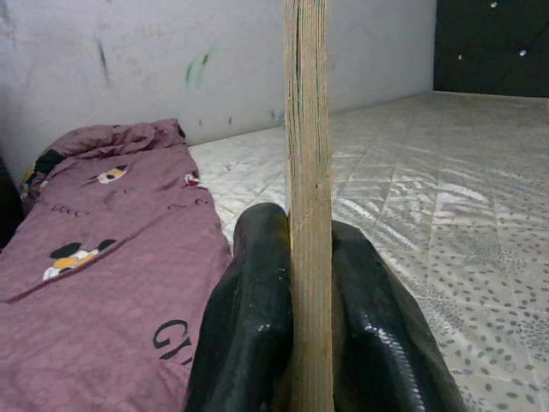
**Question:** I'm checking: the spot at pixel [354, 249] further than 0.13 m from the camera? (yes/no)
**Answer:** no

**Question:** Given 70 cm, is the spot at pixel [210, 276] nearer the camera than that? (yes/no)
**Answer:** yes

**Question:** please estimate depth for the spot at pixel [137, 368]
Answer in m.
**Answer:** around 0.329 m

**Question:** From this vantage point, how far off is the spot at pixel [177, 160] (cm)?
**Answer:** around 108.5 cm

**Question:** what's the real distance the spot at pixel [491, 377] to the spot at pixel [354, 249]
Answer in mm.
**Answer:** around 363 mm

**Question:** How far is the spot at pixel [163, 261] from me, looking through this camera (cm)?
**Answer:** around 57.6 cm

